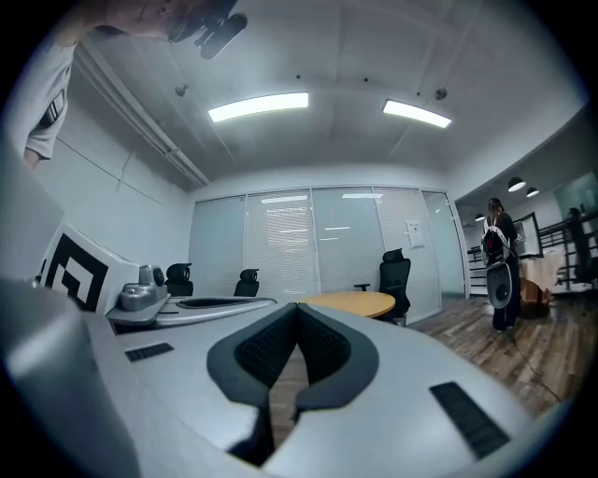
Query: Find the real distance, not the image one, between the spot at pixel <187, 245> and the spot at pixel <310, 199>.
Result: 231 centimeters.
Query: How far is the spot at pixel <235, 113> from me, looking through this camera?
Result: 127 centimeters.
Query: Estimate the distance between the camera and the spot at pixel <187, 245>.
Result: 212 centimeters.
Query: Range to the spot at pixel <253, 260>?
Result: 205 centimeters.
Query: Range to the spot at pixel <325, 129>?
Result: 231 centimeters.
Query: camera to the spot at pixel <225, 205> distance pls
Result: 228 centimeters.
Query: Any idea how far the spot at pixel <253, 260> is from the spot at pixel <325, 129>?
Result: 272 centimeters.
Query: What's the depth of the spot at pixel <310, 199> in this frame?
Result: 224 centimeters.
